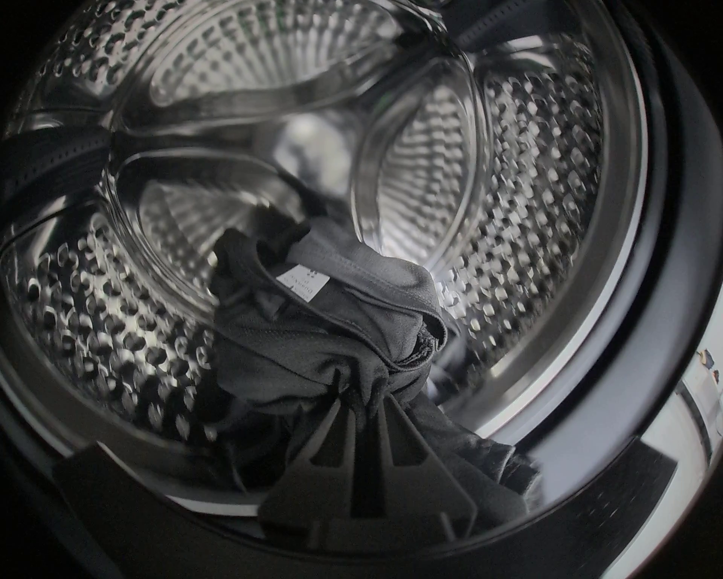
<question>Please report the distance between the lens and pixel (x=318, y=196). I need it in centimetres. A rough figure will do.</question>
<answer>The depth is 19 cm.</answer>
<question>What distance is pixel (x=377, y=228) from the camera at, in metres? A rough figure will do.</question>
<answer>Around 0.23 m.</answer>
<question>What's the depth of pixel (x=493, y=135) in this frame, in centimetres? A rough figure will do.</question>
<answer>Approximately 18 cm.</answer>
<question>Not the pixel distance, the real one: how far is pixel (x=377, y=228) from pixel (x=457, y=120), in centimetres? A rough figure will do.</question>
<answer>It's about 18 cm.</answer>
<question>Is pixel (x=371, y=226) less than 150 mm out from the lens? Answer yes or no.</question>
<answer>no</answer>
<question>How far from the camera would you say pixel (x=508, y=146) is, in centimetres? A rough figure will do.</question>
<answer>Somewhere near 17 cm.</answer>
